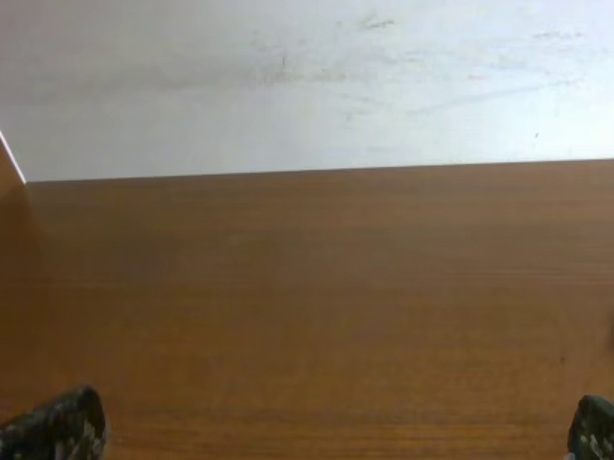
Question: How far away does the spot at pixel <279, 72> sit from the point where this was shot?
Answer: 598mm

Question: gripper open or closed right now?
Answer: open

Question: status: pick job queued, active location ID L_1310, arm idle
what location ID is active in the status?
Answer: The active location ID is L_1310.

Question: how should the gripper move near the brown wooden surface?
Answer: Approach it slowly and avoid dragging the fingertips so the wood doesn't get scratched.

Question: Give me the difference in range between the spot at pixel <545, 185> and the spot at pixel <411, 366>, the first being farther.
Answer: 203mm

Question: Please report how much more distance separates the camera from the white wall at <361, 63> than from the spot at pixel <410, 387>.
Answer: 259mm

Question: Say the depth of the spot at pixel <450, 259>.
Answer: 432mm

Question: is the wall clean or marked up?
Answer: marked and scuffed

